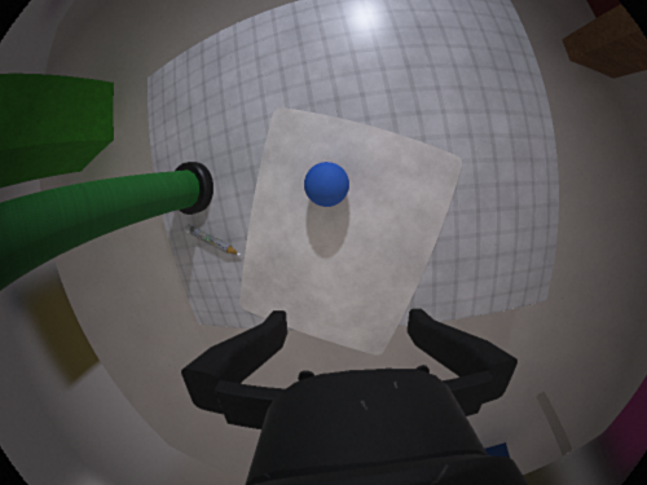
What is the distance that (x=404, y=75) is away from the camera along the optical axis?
10.00 inches

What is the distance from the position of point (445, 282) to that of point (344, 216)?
18.3cm

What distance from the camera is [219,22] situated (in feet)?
2.529

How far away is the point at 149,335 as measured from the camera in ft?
5.126

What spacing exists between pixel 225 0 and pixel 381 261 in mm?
1514

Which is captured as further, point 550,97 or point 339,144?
point 550,97

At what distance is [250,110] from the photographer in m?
0.309

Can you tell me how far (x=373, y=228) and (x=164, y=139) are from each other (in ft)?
1.341

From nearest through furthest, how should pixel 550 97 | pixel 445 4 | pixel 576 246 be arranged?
pixel 445 4, pixel 550 97, pixel 576 246

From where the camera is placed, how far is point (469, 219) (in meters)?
0.291

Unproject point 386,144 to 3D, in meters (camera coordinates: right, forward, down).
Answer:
(0.082, 0.287, -0.129)

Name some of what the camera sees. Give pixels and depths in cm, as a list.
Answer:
- marker [210,239]: 37.0 cm
- ball [326,184]: 26.3 cm

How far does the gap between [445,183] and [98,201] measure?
1.336 feet

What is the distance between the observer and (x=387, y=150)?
0.289 metres

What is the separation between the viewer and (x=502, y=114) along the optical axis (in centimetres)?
23.6

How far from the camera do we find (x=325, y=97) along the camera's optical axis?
11.21 inches

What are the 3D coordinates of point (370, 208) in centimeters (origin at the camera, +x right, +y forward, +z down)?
(6.4, 31.6, -4.6)

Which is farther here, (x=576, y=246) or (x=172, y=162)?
(x=576, y=246)
